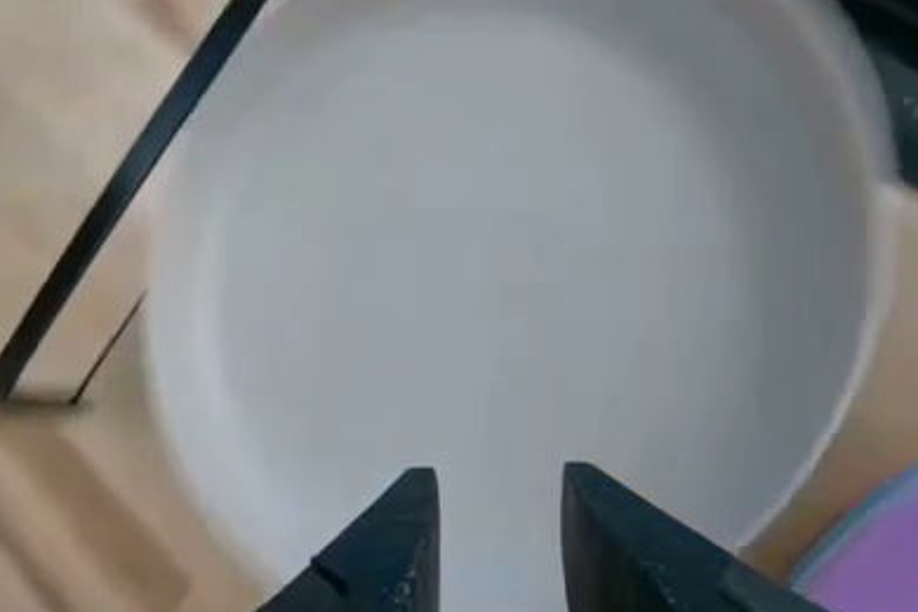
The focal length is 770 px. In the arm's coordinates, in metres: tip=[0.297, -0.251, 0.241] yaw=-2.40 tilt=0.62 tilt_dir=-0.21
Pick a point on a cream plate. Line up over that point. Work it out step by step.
Cream plate: at (521, 274)
Spot straight below the gripper: (669, 479)
Offset right in the picture ≈ -0.022 m
Offset up in the picture ≈ 0.058 m
Picture right, in the arm's axes = (cos(yaw), sin(yaw)) = (cos(-2.40), sin(-2.40)) = (-0.737, -0.675)
Picture up, in the arm's axes = (-sin(yaw), cos(yaw)) = (0.675, -0.737)
Move = offset right · picture right + offset up · picture up = -0.022 · (-0.737, -0.675) + 0.058 · (0.675, -0.737) = (0.055, -0.028) m
New position = tip + move = (0.297, -0.251) + (0.055, -0.028) = (0.352, -0.279) m
Distance to move = √(0.055² + (-0.028)²) = 0.062 m
Already lined up (within 0.02 m)? 0.062 ≥ 0.02, so no
